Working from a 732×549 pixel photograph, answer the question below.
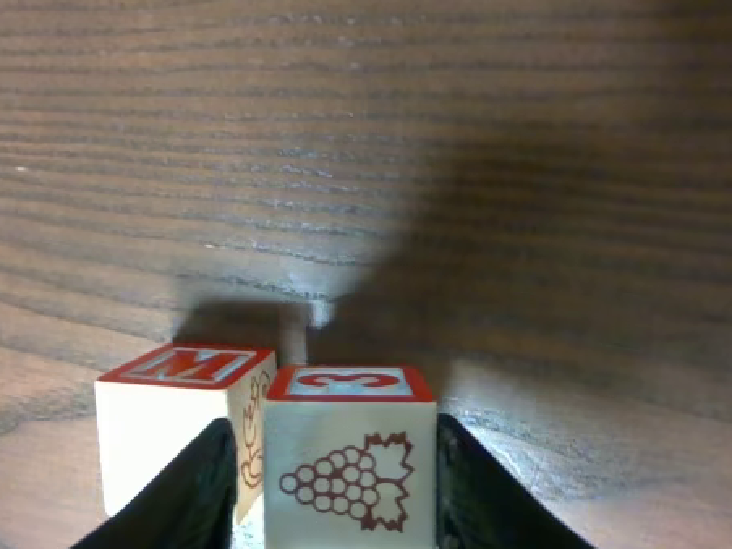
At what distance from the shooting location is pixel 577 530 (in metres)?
0.119

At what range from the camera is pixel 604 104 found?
0.107 m

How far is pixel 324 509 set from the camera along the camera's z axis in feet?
0.282

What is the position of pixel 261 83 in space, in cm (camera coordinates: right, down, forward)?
(-2.4, -4.4, 11.9)

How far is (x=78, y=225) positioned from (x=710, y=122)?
0.145 metres

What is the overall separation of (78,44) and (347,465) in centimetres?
12.0

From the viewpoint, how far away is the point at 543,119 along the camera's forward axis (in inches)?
4.31

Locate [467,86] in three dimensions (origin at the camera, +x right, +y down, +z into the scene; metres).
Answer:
(0.021, -0.039, 0.111)

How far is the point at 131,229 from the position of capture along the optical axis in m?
0.130

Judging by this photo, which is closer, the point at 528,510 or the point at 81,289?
the point at 528,510

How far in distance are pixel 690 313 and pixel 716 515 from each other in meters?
0.043

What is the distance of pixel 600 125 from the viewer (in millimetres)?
108

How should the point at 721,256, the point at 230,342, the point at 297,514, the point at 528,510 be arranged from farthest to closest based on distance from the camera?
the point at 230,342, the point at 721,256, the point at 297,514, the point at 528,510

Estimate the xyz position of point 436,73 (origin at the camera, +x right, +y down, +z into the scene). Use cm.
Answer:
(1.5, -4.2, 11.2)

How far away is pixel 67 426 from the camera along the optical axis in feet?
0.467

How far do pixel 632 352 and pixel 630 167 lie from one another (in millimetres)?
37

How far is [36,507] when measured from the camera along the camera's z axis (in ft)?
0.486

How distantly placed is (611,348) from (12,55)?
16.3 centimetres

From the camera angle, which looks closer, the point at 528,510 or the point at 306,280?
the point at 528,510

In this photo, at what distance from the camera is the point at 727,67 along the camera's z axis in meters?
0.103

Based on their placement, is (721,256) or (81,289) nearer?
(721,256)

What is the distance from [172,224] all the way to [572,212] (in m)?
0.092

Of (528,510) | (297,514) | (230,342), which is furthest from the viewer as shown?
(230,342)
